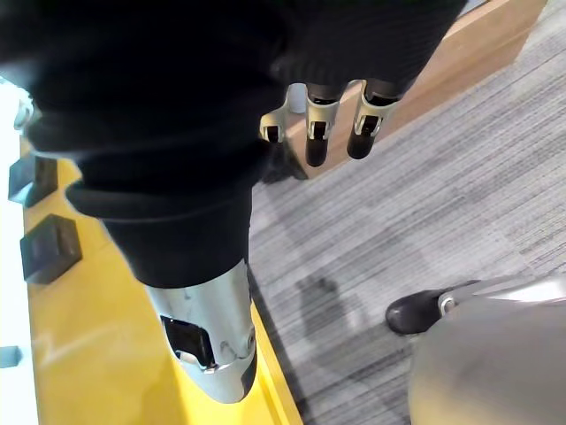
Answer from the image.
Prompt: does the surface at x=202, y=367 exceed 31 mm in distance from the camera
Yes or no?
Response: yes

Prompt: Guess how far the surface at x=247, y=315 is from the lens.
Response: 76 mm

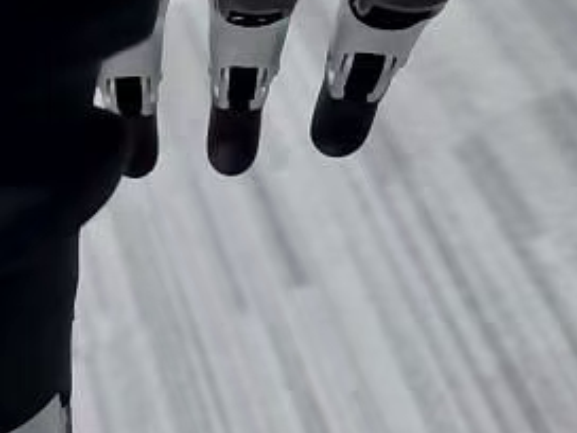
Prompt: does the surface at x=455, y=166 exceed 370 mm in distance from the camera
Yes or no?
Response: yes

Prompt: Guess how far the surface at x=558, y=332 is from the lens.
Response: 600 mm

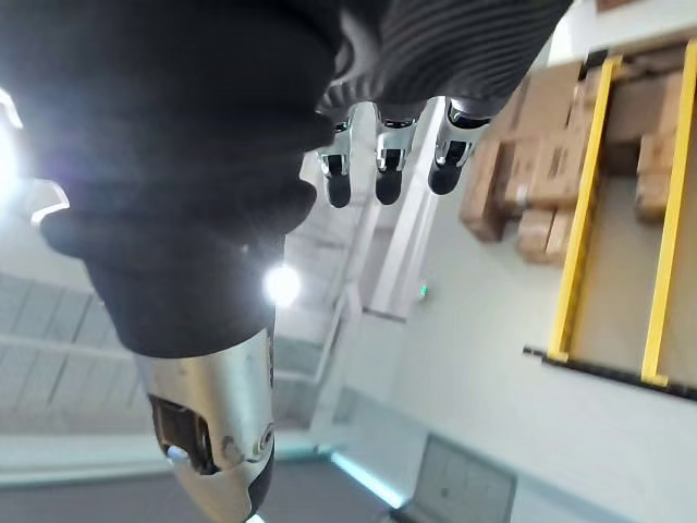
Prompt: does the surface at x=135, y=20 exceed 21 mm in distance from the camera
Yes or no?
Response: yes

Prompt: Guess how far the surface at x=182, y=416 is from the lens.
Response: 63 mm

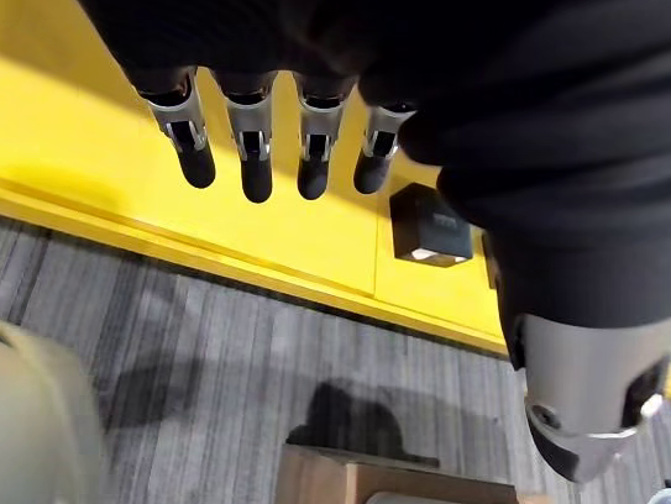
Prompt: does the surface at x=555, y=449 exceed 90 mm in distance from the camera
Yes or no?
Response: yes

Prompt: Guess how far the surface at x=278, y=3 is from the lens.
Response: 61 mm

